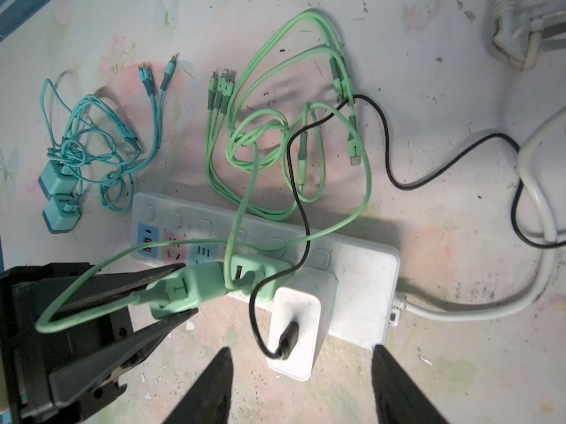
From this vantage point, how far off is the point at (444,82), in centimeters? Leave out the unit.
18.5

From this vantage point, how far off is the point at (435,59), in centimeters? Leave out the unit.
18.7

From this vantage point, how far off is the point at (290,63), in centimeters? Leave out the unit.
24.2

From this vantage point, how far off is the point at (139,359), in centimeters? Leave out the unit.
16.5

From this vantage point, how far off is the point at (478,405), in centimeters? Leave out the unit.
17.6

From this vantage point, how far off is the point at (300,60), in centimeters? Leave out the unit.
23.7

